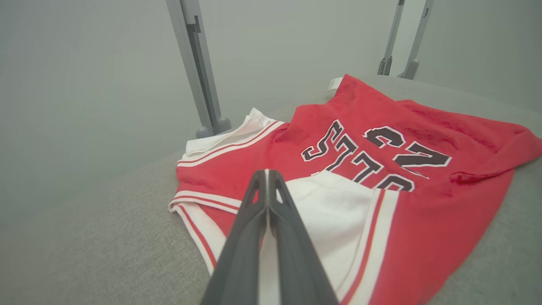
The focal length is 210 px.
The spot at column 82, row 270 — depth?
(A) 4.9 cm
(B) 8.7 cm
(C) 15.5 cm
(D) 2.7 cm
(C)
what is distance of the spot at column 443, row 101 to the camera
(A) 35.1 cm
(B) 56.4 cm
(A)
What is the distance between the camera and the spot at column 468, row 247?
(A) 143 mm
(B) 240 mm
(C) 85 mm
(A)
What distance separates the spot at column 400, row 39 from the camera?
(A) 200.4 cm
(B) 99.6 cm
(B)
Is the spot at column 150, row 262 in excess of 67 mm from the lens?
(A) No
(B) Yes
(B)
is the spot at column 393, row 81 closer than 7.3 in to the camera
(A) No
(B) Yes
(A)
